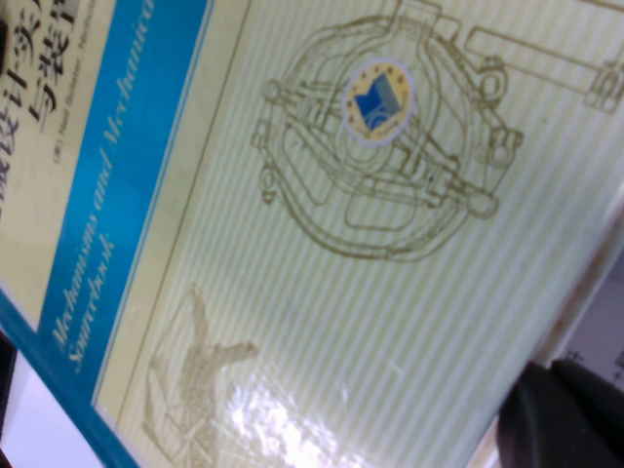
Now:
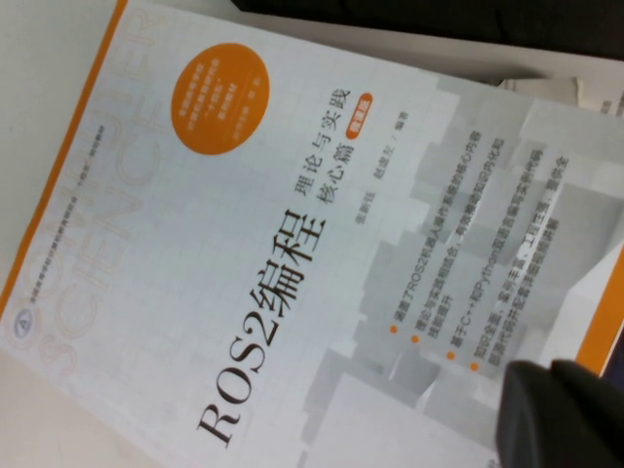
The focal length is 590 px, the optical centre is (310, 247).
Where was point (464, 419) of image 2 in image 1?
out of view
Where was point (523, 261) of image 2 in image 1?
out of view
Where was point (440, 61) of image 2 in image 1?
out of view
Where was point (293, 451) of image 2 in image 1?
out of view
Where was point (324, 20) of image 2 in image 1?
out of view
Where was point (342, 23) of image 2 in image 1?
out of view
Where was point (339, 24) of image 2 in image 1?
out of view
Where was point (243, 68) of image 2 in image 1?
out of view
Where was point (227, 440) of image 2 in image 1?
out of view
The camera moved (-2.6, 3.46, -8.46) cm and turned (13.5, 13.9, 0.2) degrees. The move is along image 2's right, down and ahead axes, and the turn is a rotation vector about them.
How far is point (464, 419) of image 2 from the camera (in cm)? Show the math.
Same point in image 1: out of view, so can't triangulate
Estimated depth ~ 20.2 cm
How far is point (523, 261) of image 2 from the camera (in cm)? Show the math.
Same point in image 1: out of view, so can't triangulate
Estimated depth ~ 20.3 cm
